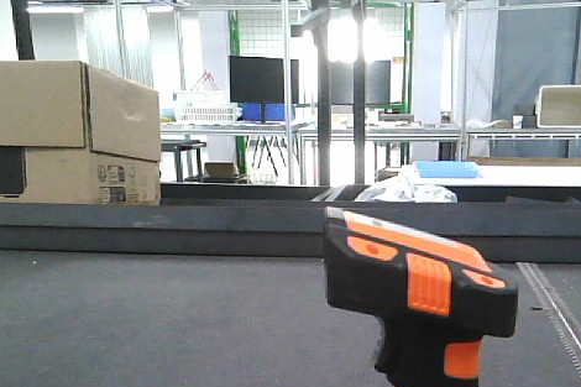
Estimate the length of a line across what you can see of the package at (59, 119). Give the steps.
True size ≈ 21.7 cm
Edge pixels: (59, 61), (59, 202)
Size in pixels = 202 - 61 = 141 px
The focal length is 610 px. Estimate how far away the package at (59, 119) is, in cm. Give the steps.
Distance = focal length · true size / size in pixels = 610 · 21.7 / 141 = 93.9 cm
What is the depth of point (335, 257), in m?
0.274
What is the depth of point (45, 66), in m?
0.948
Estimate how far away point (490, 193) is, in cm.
191.2
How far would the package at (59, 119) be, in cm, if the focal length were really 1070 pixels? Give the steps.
Distance = focal length · true size / size in pixels = 1070 · 21.7 / 141 = 164.7 cm
